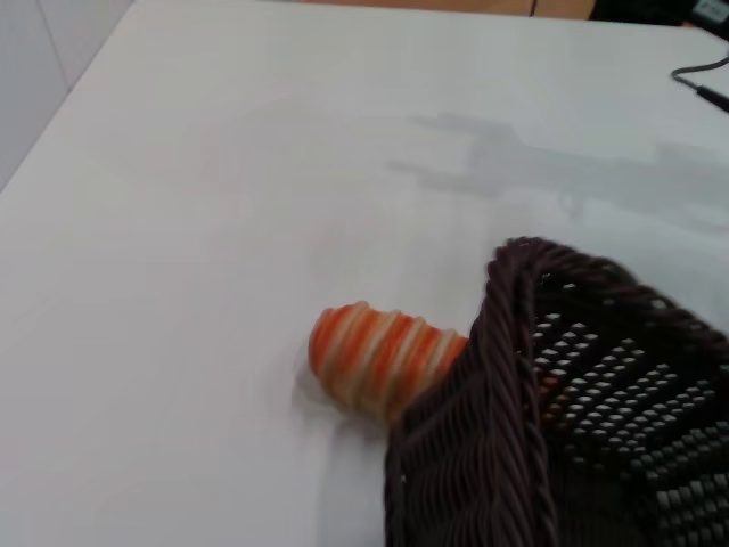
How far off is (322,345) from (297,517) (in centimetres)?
10.0

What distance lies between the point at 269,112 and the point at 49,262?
249 mm

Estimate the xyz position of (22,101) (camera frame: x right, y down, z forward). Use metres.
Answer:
(-0.289, -0.151, 0.606)

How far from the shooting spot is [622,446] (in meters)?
0.418

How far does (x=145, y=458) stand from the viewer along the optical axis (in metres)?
0.424

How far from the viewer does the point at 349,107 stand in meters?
0.674

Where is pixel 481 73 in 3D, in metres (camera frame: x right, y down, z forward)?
(0.128, -0.209, 0.719)

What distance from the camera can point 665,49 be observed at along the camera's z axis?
0.752 m

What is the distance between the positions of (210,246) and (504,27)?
17.45 inches

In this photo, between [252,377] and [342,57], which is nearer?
[252,377]

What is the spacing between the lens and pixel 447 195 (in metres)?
0.592

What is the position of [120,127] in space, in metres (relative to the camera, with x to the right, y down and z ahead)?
(-0.219, -0.139, 0.647)

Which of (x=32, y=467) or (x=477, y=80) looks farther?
(x=477, y=80)

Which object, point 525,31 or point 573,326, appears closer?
point 573,326

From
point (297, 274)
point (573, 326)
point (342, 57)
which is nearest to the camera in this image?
point (573, 326)

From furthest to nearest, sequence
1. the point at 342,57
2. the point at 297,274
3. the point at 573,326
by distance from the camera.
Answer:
1. the point at 342,57
2. the point at 297,274
3. the point at 573,326

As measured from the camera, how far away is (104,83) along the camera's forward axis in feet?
2.276

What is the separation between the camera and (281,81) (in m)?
0.702

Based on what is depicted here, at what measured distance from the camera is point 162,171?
60.5cm

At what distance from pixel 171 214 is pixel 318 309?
15.8cm

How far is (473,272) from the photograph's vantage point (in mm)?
533

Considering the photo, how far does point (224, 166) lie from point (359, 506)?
0.330 metres

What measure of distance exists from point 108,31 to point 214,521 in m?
0.565
